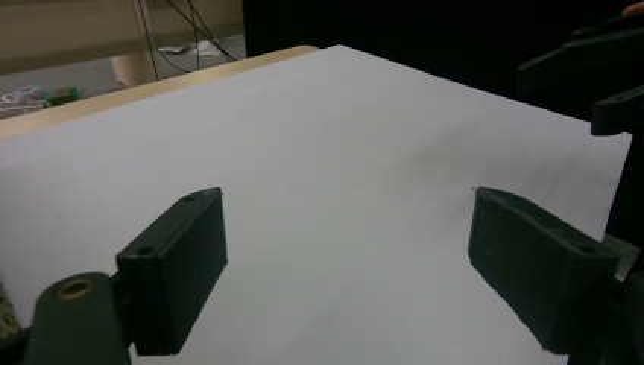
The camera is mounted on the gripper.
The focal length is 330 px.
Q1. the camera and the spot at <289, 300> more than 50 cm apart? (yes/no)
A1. no

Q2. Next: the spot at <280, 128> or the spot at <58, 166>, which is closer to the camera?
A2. the spot at <58, 166>

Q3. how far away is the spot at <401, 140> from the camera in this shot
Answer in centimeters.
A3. approximately 40.1 cm

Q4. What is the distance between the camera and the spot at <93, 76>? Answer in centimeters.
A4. approximately 194.3 cm

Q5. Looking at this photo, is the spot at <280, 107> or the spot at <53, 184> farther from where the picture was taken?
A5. the spot at <280, 107>

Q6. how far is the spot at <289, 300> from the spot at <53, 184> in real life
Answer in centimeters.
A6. approximately 24.3 cm

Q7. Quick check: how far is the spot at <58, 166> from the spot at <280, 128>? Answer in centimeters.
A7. approximately 22.6 cm

